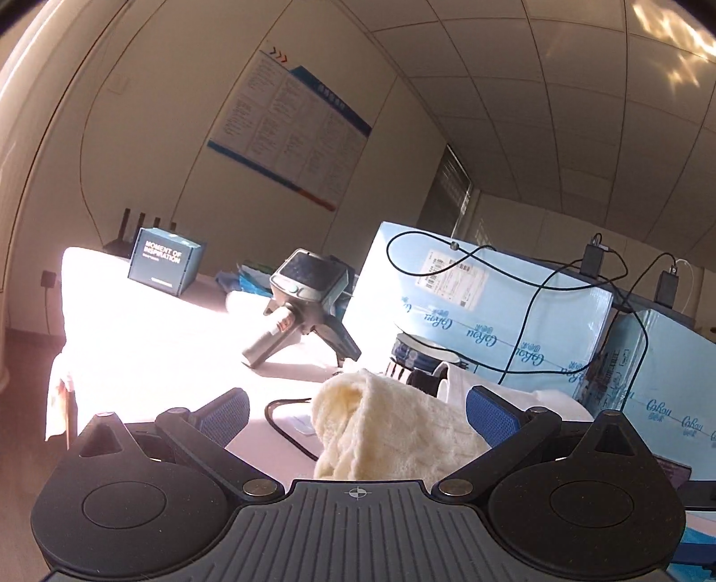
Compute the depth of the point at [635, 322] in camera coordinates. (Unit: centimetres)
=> 40.4
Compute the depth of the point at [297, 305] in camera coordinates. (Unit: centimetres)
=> 45.4
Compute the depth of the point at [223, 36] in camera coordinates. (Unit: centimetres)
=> 125.9
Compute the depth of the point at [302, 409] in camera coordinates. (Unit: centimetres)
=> 34.5
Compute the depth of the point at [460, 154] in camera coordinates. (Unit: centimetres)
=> 350.4
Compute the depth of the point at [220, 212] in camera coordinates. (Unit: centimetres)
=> 180.4
